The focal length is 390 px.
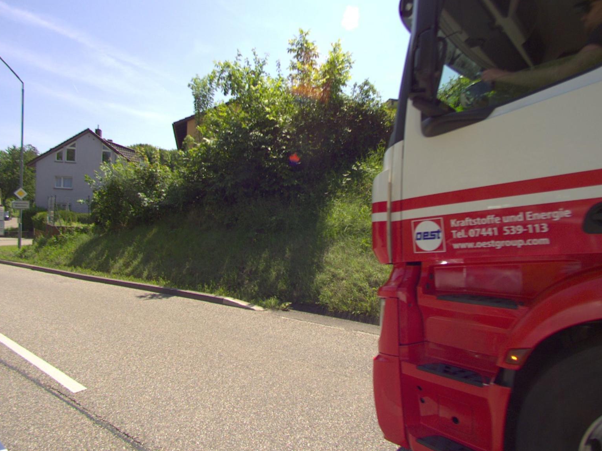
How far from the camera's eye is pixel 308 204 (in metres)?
10.3

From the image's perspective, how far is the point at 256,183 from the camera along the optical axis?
12.0 metres

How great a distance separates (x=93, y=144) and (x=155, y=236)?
3462 cm

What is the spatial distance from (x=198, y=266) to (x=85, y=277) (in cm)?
357

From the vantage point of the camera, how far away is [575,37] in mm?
1758

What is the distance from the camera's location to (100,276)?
10.3 metres

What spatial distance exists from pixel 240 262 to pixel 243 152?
3.31m

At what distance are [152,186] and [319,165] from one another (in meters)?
6.62

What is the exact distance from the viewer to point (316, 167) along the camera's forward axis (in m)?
11.7

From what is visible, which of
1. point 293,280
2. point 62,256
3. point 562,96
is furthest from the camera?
point 62,256

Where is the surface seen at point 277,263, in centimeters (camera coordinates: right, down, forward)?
(-55, 82, 879)

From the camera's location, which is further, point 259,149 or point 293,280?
point 259,149

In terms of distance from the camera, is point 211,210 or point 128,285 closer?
point 128,285

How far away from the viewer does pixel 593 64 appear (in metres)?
1.72

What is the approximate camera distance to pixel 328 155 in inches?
441

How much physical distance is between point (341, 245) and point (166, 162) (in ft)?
29.0

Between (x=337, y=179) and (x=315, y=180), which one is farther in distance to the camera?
(x=315, y=180)

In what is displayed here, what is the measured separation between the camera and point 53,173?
1572 inches

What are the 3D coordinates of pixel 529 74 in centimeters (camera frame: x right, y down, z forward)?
(112, -72, 199)

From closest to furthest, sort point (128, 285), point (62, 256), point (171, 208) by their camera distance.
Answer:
point (128, 285) < point (171, 208) < point (62, 256)

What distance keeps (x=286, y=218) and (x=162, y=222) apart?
550 centimetres

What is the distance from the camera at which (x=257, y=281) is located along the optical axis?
8.52m

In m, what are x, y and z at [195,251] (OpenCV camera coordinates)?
(-2.94, 0.71, 10.74)
